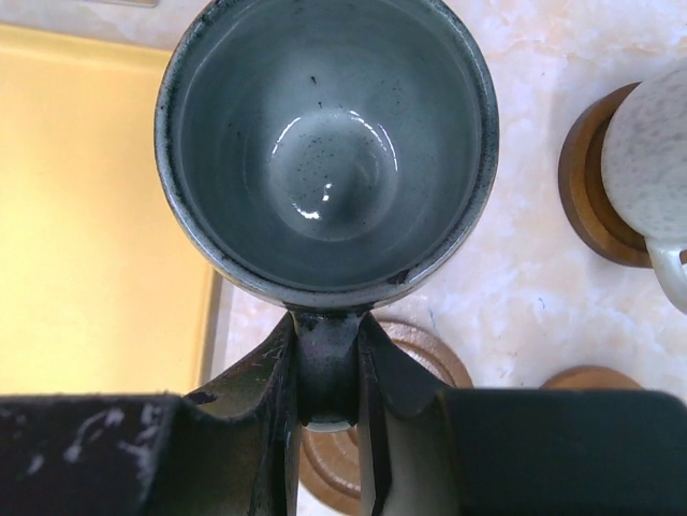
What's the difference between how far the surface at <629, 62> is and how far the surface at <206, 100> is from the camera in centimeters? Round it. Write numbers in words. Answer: Fourteen centimetres
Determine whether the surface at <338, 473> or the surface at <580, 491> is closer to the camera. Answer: The surface at <580, 491>
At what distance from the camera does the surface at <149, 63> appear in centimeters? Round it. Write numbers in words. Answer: Twenty-three centimetres
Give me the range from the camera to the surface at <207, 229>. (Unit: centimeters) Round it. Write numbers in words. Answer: Ten centimetres
